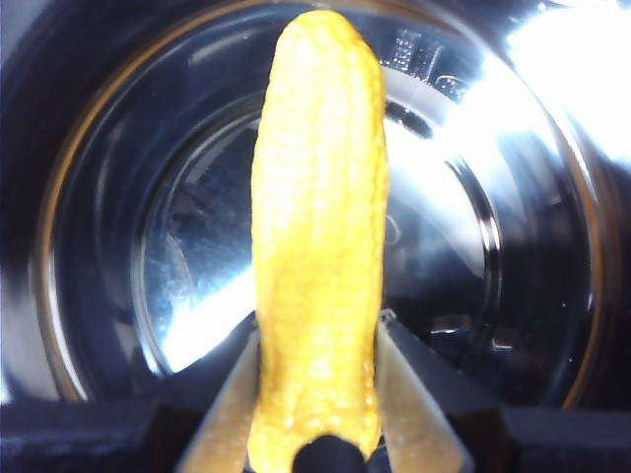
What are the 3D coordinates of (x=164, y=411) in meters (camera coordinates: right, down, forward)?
(-0.026, 0.028, 0.072)

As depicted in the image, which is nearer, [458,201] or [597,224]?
[597,224]

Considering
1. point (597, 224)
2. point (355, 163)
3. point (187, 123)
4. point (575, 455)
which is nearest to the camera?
point (575, 455)

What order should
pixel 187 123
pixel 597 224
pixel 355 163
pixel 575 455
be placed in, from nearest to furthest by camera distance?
pixel 575 455 → pixel 355 163 → pixel 597 224 → pixel 187 123

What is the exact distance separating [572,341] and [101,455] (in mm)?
137

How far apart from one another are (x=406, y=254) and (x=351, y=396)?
7.6 centimetres

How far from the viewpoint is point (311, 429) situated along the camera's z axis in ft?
0.364

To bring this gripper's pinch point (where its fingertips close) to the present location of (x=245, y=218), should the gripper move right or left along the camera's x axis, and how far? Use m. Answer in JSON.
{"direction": "left", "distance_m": 0.031}

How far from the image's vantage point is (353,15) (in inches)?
5.20

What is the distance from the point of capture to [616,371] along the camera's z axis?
0.423 feet

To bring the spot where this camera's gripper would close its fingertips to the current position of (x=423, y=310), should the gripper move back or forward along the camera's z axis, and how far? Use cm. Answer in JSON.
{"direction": "forward", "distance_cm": 4.1}

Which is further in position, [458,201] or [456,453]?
[458,201]

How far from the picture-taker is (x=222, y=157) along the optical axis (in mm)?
179

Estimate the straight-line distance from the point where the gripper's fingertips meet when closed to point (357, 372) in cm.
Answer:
2.4

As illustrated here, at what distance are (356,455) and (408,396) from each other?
0.086 feet

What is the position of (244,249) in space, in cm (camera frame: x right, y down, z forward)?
(-3.2, 0.6, 18.1)

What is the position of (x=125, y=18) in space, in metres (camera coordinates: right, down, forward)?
(-0.057, -0.063, 0.130)

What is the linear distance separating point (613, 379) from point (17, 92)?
18.5cm

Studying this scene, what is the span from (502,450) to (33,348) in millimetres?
140

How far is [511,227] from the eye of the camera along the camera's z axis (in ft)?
0.527

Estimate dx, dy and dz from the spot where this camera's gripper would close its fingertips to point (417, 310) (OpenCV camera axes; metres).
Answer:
(0.037, 0.004, 0.041)

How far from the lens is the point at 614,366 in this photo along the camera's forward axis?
0.130m

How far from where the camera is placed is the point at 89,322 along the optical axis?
16.3cm

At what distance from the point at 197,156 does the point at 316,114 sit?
81mm

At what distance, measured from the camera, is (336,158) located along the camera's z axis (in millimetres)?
110

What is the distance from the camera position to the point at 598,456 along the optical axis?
63 mm

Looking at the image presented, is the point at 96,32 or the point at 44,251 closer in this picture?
the point at 96,32
